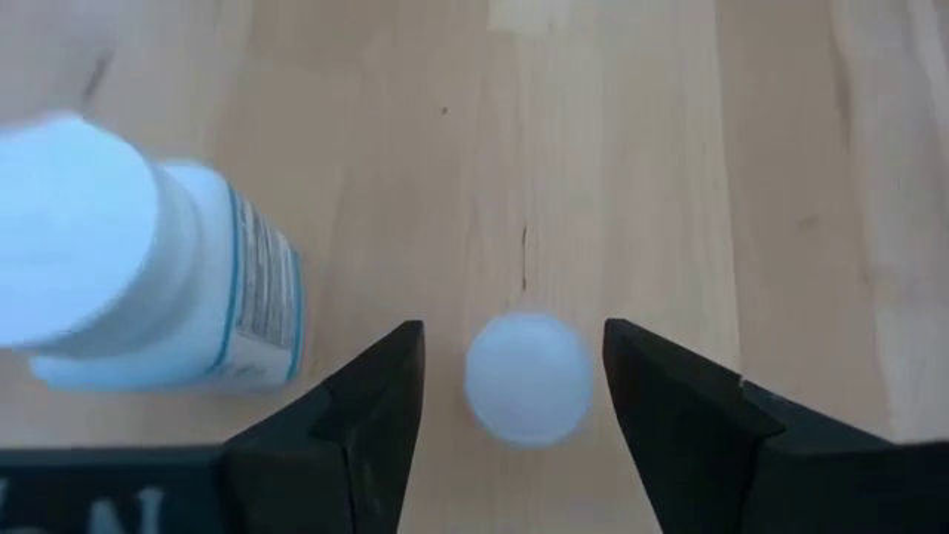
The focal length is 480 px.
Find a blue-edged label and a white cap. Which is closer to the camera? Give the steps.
Blue-edged label: pixel (258, 358), depth ~ 12.3 cm
White cap: pixel (83, 193), depth ~ 7.9 cm
Depths: 7.9 < 12.3
Closer: white cap
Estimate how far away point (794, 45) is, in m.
0.196
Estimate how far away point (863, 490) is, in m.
0.045
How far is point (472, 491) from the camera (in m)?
0.145
